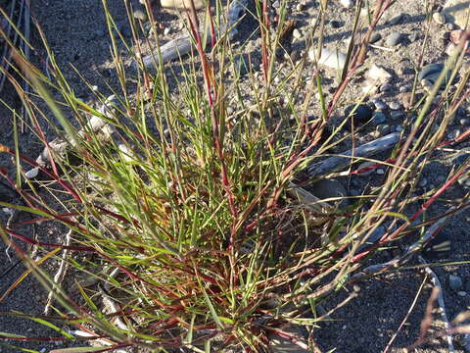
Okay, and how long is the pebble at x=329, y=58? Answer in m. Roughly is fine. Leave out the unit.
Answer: 0.05
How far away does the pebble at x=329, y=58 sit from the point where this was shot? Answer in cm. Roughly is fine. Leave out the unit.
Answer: 104
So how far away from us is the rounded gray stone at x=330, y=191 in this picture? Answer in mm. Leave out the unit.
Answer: 920
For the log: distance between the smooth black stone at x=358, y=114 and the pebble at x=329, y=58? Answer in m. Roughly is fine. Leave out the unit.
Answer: 0.11
